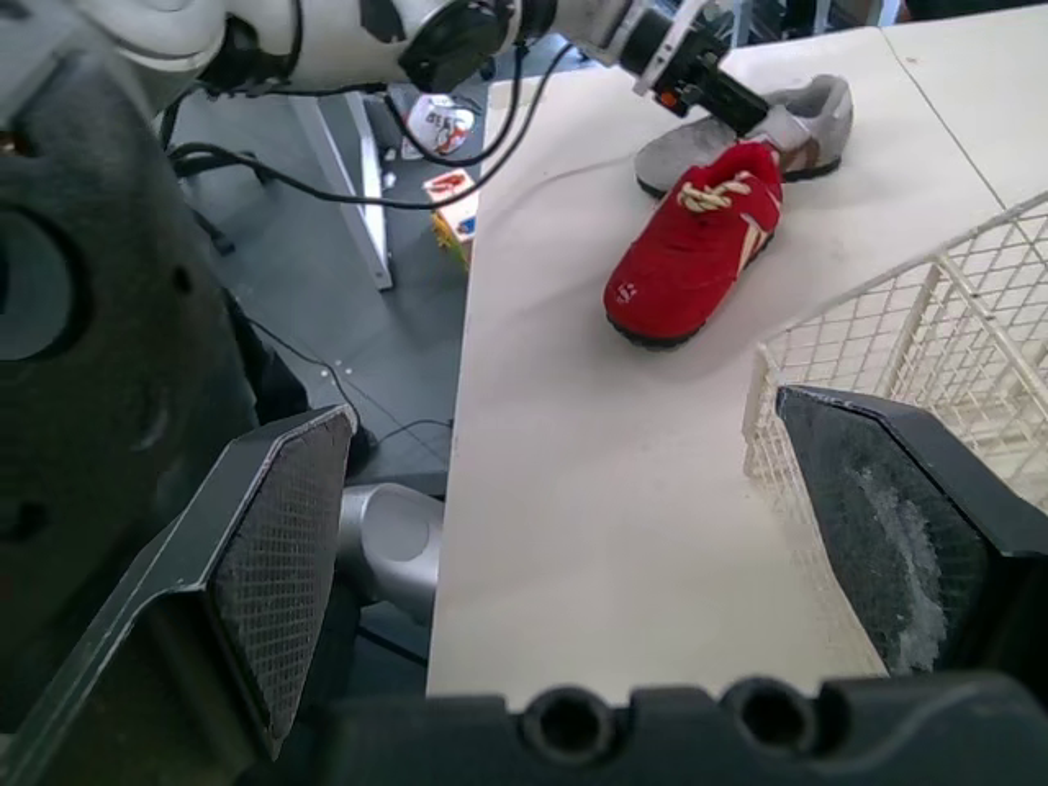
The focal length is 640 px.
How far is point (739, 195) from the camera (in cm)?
39.5
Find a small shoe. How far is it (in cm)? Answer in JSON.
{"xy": [806, 126], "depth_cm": 44.5}
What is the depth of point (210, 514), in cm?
6.7
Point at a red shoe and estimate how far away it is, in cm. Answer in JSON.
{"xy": [714, 221], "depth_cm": 40.4}
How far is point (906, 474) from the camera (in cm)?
7.1
